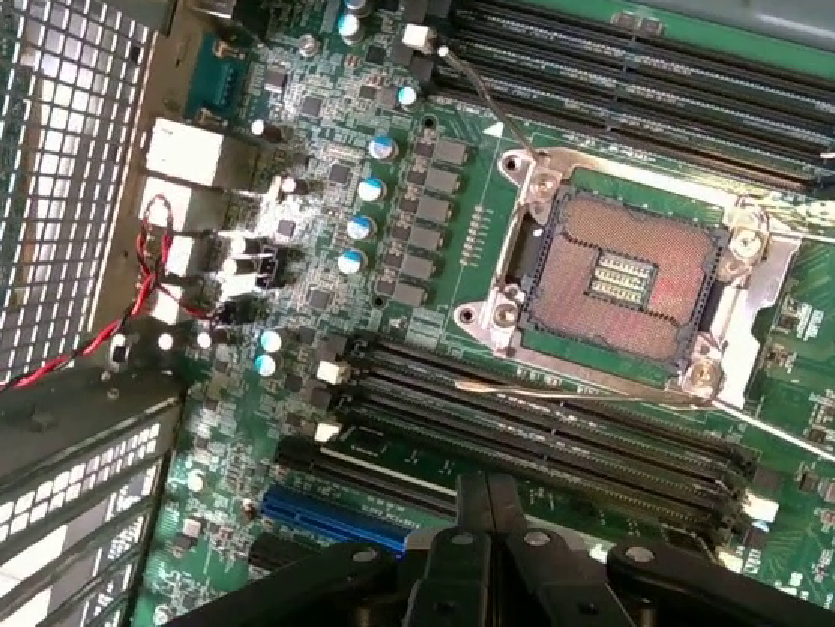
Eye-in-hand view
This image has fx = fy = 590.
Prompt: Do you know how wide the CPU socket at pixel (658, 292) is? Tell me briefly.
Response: About 85 mm across.

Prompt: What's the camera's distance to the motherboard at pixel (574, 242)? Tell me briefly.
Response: It's roughly 205 mm from the lens.

